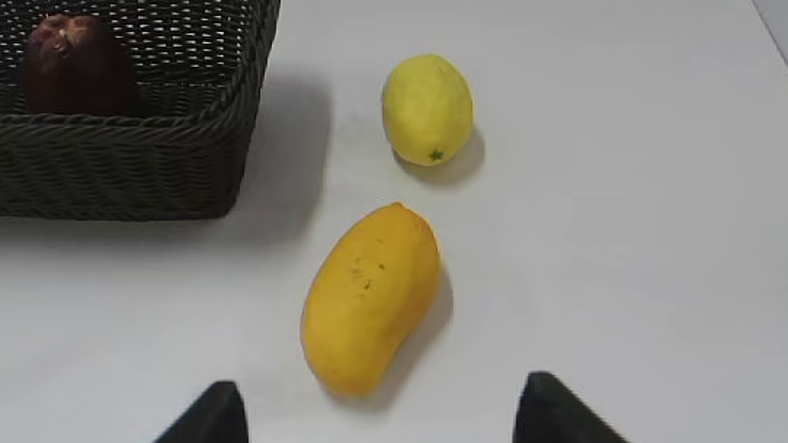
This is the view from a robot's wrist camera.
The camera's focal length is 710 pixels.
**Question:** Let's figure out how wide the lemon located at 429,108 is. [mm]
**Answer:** About 58 mm across.

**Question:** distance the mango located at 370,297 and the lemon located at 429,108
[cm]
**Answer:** They're about 14.8 cm apart.

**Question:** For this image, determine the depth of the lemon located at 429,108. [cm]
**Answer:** Maybe 44.7 cm.

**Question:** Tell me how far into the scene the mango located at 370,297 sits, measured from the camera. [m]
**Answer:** About 0.363 m.

